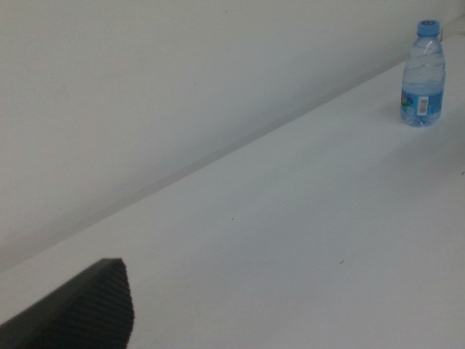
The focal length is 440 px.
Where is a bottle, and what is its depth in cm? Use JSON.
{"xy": [424, 67], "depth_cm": 68.5}
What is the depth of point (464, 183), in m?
0.605
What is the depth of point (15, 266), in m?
0.640
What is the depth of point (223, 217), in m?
0.613
